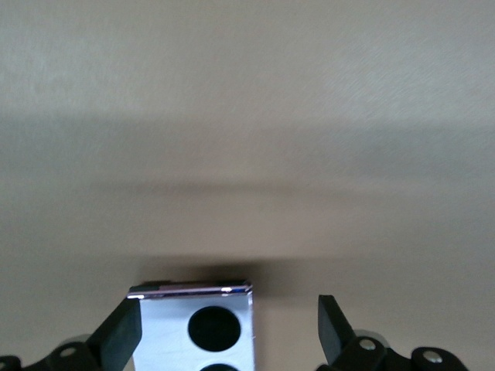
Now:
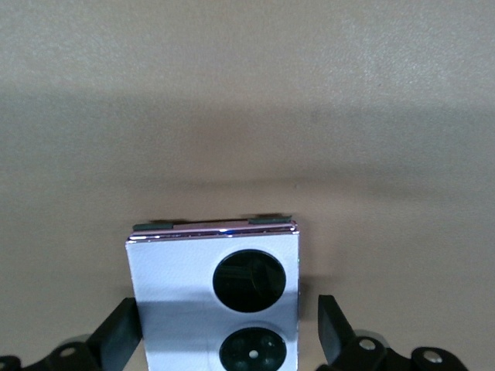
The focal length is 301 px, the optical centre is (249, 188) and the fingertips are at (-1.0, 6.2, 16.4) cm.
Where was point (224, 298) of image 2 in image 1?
[197, 339]
